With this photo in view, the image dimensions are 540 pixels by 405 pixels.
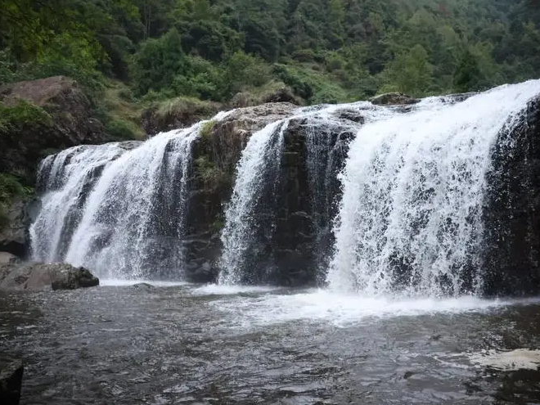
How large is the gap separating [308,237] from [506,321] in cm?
688

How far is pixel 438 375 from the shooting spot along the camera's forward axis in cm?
484

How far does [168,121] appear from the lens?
28239 mm

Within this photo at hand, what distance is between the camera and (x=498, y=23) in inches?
2794

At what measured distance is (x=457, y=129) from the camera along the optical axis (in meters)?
11.0

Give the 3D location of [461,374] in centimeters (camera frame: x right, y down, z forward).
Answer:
(198, 177, 482)

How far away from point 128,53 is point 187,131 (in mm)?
23677

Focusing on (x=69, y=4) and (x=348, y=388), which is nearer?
(x=348, y=388)

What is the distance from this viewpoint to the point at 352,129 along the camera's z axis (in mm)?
13394

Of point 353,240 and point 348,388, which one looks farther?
point 353,240

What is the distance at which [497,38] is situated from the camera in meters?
60.7

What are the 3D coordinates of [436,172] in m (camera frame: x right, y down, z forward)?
(3.85, -0.70, 10.82)

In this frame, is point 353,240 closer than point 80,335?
No

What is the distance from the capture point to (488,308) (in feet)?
27.5

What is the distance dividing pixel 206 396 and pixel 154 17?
43933 mm

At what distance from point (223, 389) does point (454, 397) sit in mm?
2170

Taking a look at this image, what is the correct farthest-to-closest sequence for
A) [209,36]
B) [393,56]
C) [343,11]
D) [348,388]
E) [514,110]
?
[343,11] → [393,56] → [209,36] → [514,110] → [348,388]

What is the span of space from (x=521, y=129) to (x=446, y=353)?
6.22 meters

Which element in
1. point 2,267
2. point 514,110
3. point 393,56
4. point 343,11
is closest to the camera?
point 514,110

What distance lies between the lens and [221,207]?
15410 millimetres

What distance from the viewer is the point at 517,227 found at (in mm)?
9732

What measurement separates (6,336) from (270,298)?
5.44 metres

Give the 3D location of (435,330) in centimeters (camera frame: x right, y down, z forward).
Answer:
(240, 185, 677)
